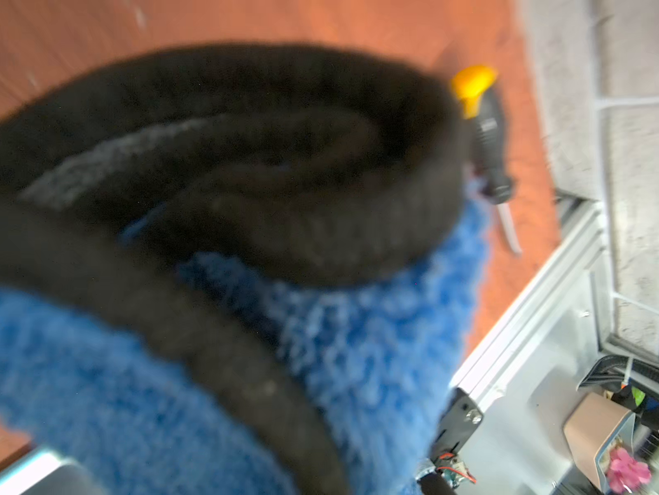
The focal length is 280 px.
(1) which is nearer, point (526, 403) or point (457, 460)
Solution: point (457, 460)
(2) which is nearer, point (7, 90) or the yellow-capped screwdriver at (485, 137)
Solution: point (7, 90)
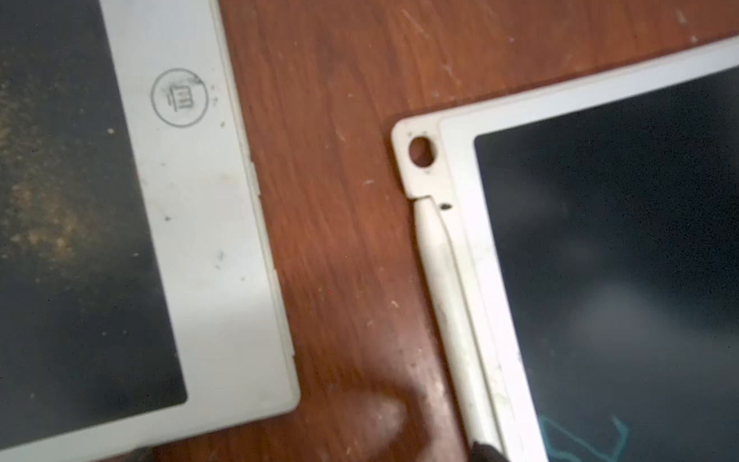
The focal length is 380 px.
(3) which is nearer, the white stylus at (457, 306) or point (692, 87)
Solution: the white stylus at (457, 306)
(4) which is nearer, the teal scribble at (585, 441) or the circled bin icon at (180, 96)
Solution: the circled bin icon
